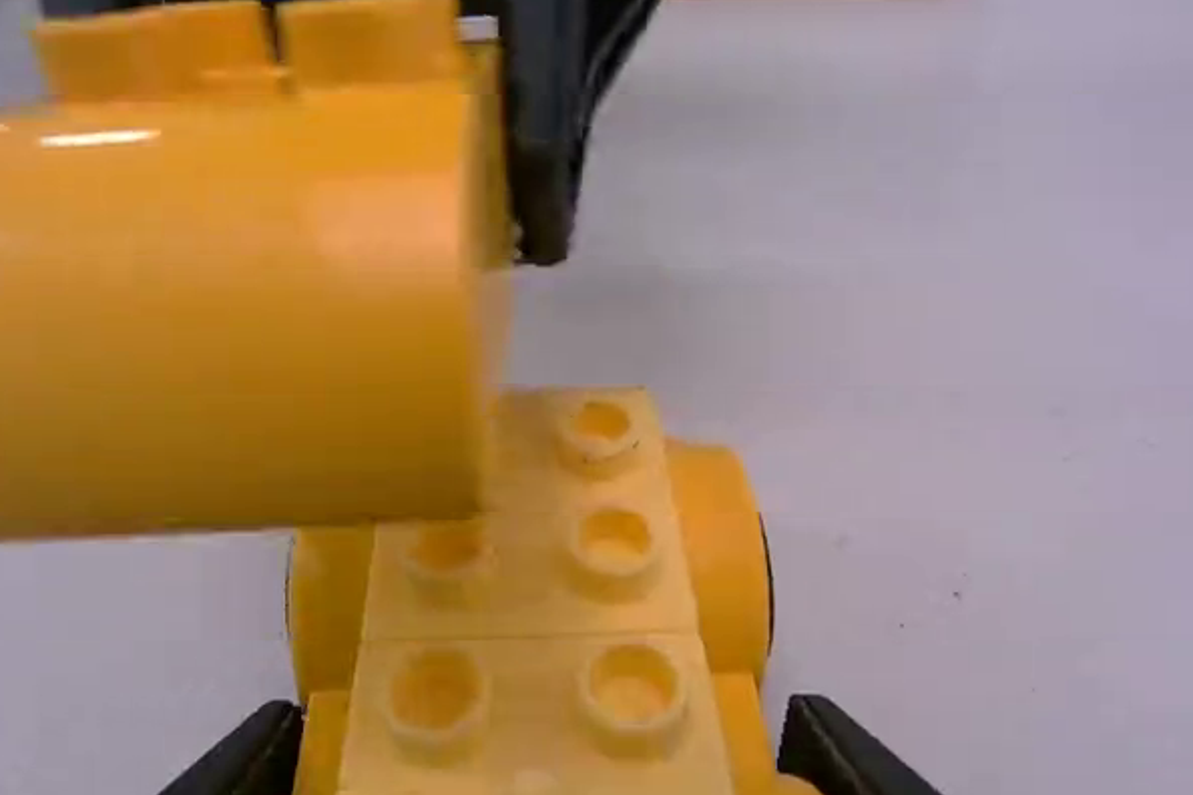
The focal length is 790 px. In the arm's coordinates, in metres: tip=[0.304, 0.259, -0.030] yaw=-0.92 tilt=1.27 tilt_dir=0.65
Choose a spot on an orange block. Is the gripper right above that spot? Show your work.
Orange block: at (199, 320)
Spot straight below the gripper: (558, 745)
Error right in the image ≈ -0.018 m
Error up in the image ≈ -0.011 m, ignoring height (the point only appears above the landing spot because of the viewpoint)
Image right, in the arm's axes = (cos(yaw), sin(yaw)) = (cos(-0.92), sin(-0.92)) = (0.606, -0.796)
Image up, in the arm's axes = (-sin(yaw), cos(yaw)) = (0.796, 0.606)
Move = error right × image right + error up × image up = -0.018 × (0.606, -0.796) + (-0.011) × (0.796, 0.606) = (-0.020, 0.008) m
Goal = tip + move = (0.304, 0.259) + (-0.020, 0.008) = (0.284, 0.267) m
Distance to move = √((-0.020)² + 0.008²) = 0.022 m
Lined up (within 0.02 m)? 0.022 ≥ 0.02, so no
